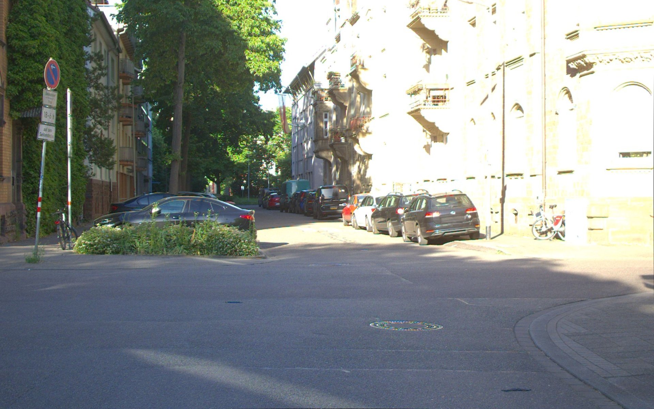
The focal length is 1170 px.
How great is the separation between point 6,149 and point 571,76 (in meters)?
15.0

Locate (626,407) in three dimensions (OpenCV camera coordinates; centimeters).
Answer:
(210, 143, 812)

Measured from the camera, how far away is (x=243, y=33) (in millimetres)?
47648

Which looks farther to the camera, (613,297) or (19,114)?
(19,114)

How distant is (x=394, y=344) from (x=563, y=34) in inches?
903

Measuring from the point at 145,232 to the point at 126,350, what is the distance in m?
16.9

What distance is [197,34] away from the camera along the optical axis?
46.1 m

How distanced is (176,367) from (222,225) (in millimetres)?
18259

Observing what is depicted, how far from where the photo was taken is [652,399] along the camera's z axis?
327 inches

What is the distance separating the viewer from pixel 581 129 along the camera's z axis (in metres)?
31.6

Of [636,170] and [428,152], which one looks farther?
[428,152]

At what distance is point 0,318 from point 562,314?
6464 millimetres

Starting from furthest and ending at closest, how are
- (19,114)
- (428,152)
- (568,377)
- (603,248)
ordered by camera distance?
(428,152), (19,114), (603,248), (568,377)

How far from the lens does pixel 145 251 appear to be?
87.8ft

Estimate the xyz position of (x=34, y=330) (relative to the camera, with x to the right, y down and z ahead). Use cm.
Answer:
(-295, 130, 1184)

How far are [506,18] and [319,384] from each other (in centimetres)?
3000

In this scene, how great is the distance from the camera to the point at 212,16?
152ft

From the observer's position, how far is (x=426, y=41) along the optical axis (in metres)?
52.6

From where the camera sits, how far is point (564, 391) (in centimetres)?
875

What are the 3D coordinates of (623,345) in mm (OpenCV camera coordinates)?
(2790, 1351, 10908)

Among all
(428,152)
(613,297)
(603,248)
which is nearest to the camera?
(613,297)

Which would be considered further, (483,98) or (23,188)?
(483,98)

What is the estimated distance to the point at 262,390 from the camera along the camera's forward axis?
844 centimetres
